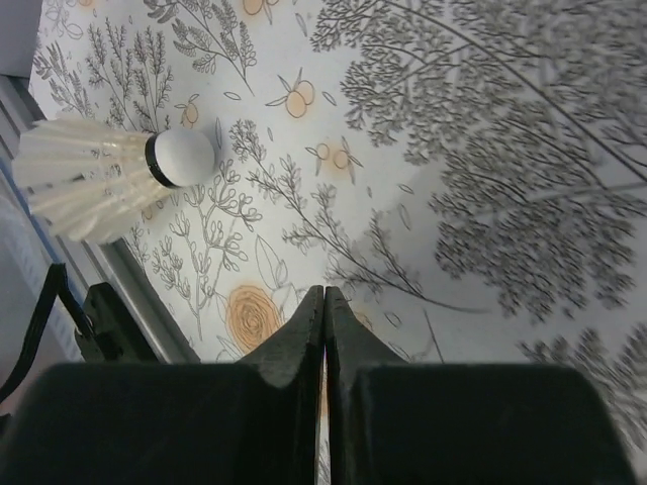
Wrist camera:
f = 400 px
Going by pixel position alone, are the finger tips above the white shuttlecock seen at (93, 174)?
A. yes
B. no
B
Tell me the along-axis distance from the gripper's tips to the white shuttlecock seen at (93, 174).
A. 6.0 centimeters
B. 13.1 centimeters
A
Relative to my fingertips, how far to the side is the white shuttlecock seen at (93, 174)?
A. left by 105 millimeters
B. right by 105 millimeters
A
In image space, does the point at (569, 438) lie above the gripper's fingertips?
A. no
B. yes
A
